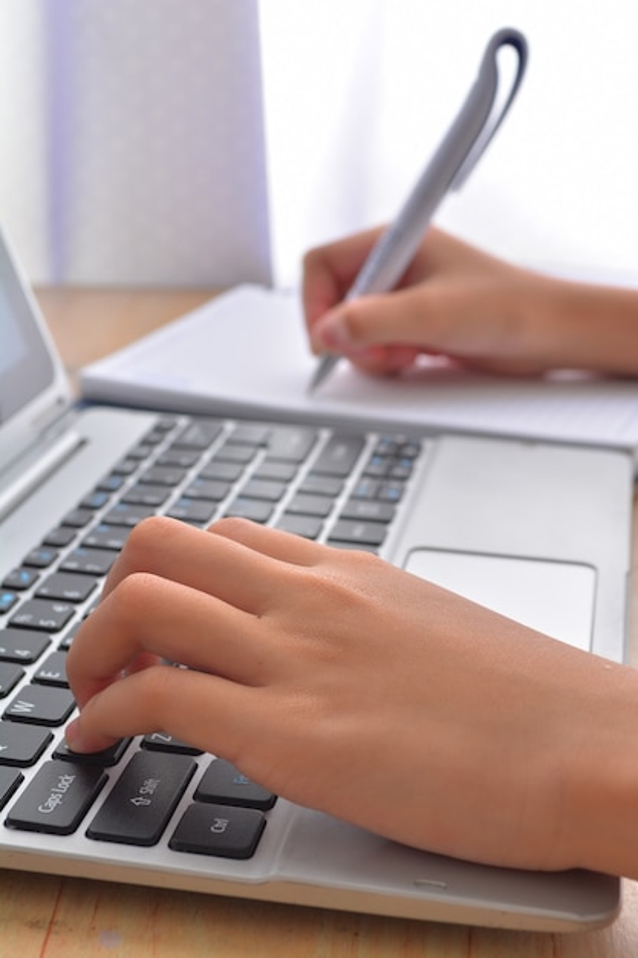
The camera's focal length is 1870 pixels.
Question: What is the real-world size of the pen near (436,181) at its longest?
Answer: 12.7 centimetres

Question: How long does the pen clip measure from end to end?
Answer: 5.1 centimetres

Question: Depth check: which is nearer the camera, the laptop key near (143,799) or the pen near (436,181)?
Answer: The laptop key

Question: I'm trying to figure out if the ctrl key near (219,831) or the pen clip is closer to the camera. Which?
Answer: The ctrl key

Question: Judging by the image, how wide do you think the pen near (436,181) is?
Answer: 1.1 centimetres

